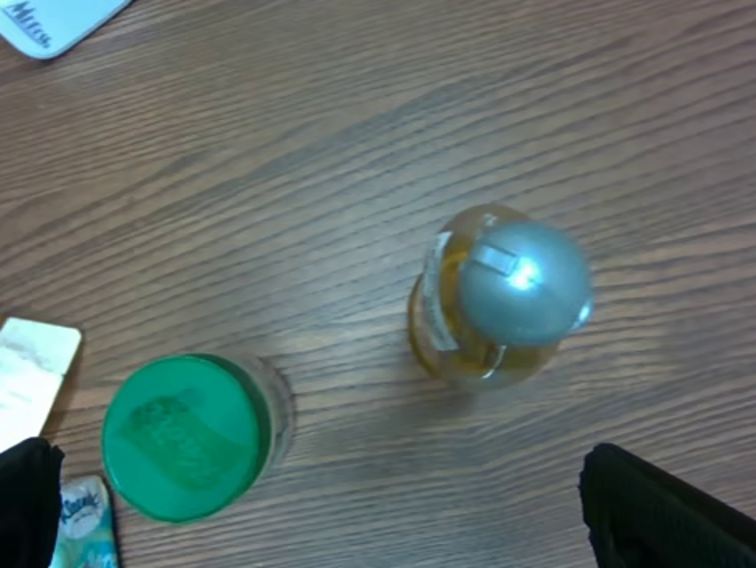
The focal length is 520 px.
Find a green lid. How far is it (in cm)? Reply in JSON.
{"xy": [187, 423], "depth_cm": 20.4}
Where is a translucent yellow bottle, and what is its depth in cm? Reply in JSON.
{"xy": [501, 298], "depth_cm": 12.2}
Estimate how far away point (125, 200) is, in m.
0.313
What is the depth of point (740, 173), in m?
0.280
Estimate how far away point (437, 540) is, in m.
0.267
